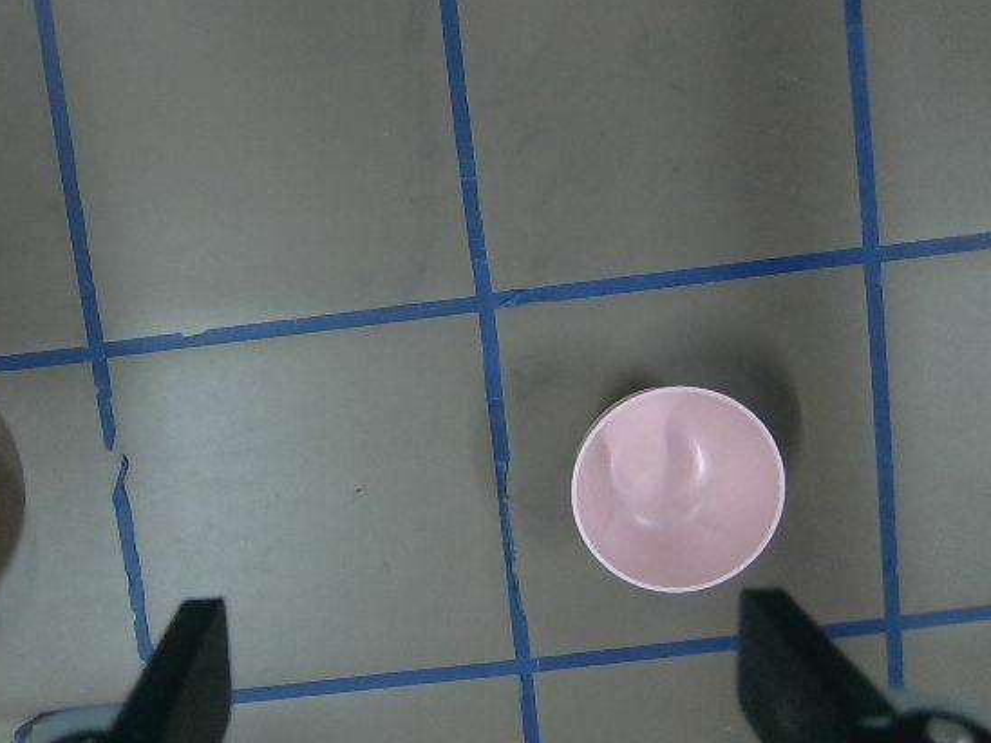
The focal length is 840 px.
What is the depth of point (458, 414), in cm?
52.7
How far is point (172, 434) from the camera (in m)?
0.531
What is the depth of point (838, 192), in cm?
50.7
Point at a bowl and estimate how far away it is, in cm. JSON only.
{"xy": [679, 479], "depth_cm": 52.6}
